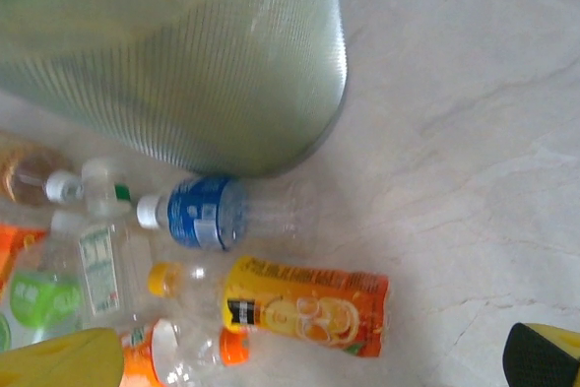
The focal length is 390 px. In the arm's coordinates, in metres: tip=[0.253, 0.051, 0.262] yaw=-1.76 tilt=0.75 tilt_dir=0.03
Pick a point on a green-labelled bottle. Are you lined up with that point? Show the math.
Green-labelled bottle: at (40, 296)
Spot straight below the gripper: (365, 320)
Offset right in the picture ≈ -0.290 m
Offset up in the picture ≈ 0.019 m
Picture right, in the arm's axes = (cos(yaw), sin(yaw)) = (cos(-1.76), sin(-1.76)) = (-0.188, -0.982)
Picture up, in the arm's axes = (-sin(yaw), cos(yaw)) = (0.982, -0.188)
Move = offset right × picture right + offset up × picture up = -0.290 × (-0.188, -0.982) + 0.019 × (0.982, -0.188) = (0.073, 0.281) m
New position = tip + move = (0.253, 0.051) + (0.073, 0.281) = (0.326, 0.332) m
Distance to move = √(0.073² + 0.281²) = 0.290 m
Lined up (within 0.02 m)? 0.290 ≥ 0.02, so no
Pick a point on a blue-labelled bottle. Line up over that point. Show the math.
Blue-labelled bottle: at (208, 214)
Spot straight below the gripper: (365, 320)
Offset right in the picture ≈ -0.123 m
Offset up in the picture ≈ 0.083 m
Picture right, in the arm's axes = (cos(yaw), sin(yaw)) = (cos(-1.76), sin(-1.76)) = (-0.188, -0.982)
Picture up, in the arm's axes = (-sin(yaw), cos(yaw)) = (0.982, -0.188)
Move = offset right × picture right + offset up × picture up = -0.123 × (-0.188, -0.982) + 0.083 × (0.982, -0.188) = (0.105, 0.105) m
New position = tip + move = (0.253, 0.051) + (0.105, 0.105) = (0.358, 0.156) m
Distance to move = √(0.105² + 0.105²) = 0.148 m
Already lined up (within 0.02 m)? 0.148 ≥ 0.02, so no
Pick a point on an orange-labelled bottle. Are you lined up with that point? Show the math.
Orange-labelled bottle: at (306, 312)
Spot straight below the gripper: (365, 320)
Offset right in the picture ≈ -0.043 m
Offset up in the picture ≈ 0.006 m
Picture right, in the arm's axes = (cos(yaw), sin(yaw)) = (cos(-1.76), sin(-1.76)) = (-0.188, -0.982)
Picture up, in the arm's axes = (-sin(yaw), cos(yaw)) = (0.982, -0.188)
Move = offset right × picture right + offset up × picture up = -0.043 × (-0.188, -0.982) + 0.006 × (0.982, -0.188) = (0.014, 0.041) m
New position = tip + move = (0.253, 0.051) + (0.014, 0.041) = (0.267, 0.092) m
Distance to move = √(0.014² + 0.041²) = 0.043 m
Lined up (within 0.02 m)? 0.043 ≥ 0.02, so no
